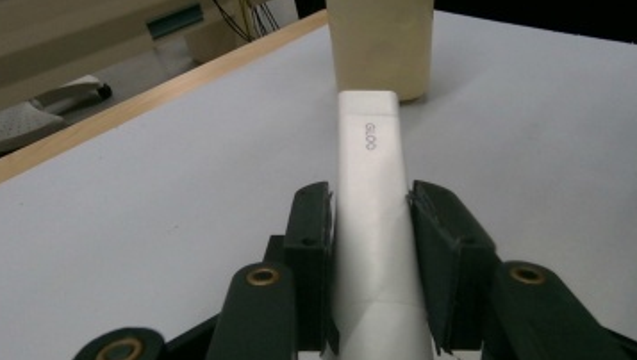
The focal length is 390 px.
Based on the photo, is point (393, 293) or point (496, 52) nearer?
point (393, 293)

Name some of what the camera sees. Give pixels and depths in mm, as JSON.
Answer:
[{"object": "cup", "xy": [382, 32], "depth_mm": 301}, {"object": "slim white tube", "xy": [373, 200], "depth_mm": 89}]

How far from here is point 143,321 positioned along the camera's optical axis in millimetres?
217

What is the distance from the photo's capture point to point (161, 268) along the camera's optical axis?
0.245m

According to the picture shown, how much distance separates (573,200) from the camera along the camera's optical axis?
0.237m

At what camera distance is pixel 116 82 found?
1978 mm

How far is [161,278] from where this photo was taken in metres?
0.238

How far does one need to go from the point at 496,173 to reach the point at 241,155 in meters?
0.197

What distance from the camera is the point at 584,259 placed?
0.672ft

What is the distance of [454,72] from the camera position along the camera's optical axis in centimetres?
38.1

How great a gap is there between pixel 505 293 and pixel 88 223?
0.986 feet

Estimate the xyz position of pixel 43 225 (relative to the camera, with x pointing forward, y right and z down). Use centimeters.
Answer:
(29.2, -20.4, 3.4)

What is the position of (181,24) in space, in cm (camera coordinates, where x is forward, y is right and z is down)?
(143.6, -49.8, -56.6)

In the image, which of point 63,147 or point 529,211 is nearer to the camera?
point 529,211

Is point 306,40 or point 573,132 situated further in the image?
point 306,40

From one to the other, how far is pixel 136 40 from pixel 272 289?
1.518 metres

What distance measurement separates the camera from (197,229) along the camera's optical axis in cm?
26.7

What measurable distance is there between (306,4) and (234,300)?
148.3 cm
